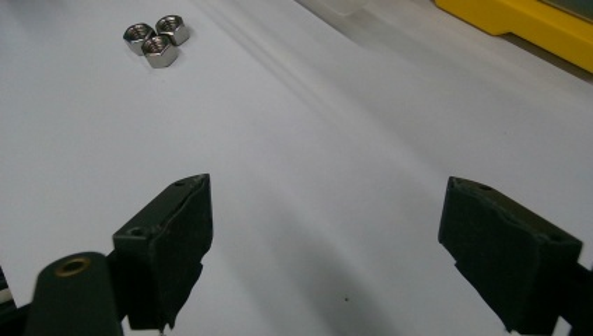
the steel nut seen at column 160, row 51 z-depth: 9 inches
